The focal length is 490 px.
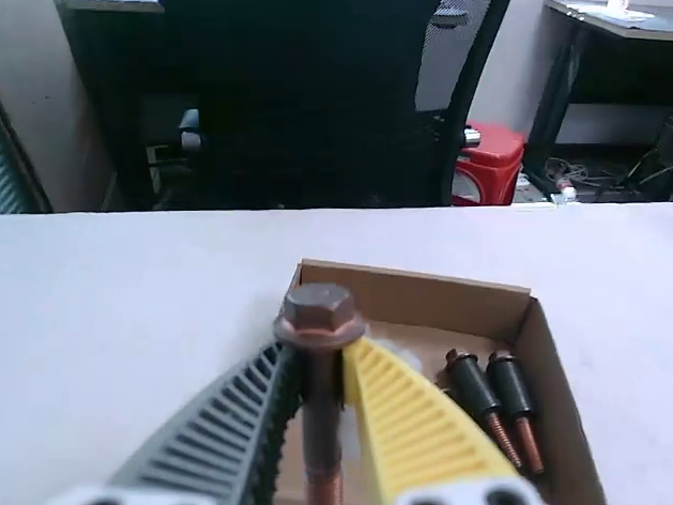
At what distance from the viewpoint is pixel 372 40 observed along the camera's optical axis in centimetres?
59.5

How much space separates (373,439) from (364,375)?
17mm

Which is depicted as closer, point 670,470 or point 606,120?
point 670,470

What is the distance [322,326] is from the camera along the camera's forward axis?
0.370 feet

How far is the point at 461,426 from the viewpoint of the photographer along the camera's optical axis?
91 mm

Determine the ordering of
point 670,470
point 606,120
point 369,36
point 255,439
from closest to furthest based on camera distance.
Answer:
point 255,439, point 670,470, point 369,36, point 606,120

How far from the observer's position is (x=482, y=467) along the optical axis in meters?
0.083

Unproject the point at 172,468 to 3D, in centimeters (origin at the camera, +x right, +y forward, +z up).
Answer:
(-2.8, 8.3, -3.7)

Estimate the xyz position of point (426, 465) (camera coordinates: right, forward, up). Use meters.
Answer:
(0.015, 0.083, -0.036)

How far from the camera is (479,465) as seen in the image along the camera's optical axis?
0.083 meters

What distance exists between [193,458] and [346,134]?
0.631m

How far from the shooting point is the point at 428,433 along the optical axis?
0.090 meters

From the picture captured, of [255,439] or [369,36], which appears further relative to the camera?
[369,36]

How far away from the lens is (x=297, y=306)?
0.112 metres

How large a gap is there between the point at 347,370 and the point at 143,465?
4.7 centimetres

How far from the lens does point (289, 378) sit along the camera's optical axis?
11.0 centimetres

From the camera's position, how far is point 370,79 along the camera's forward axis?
2.065 feet

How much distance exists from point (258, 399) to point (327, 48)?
0.569 meters

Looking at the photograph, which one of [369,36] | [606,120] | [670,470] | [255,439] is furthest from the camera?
[606,120]

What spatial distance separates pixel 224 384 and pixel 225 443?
0.051 feet

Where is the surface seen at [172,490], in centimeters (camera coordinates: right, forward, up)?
(-2.6, 7.9, -3.8)
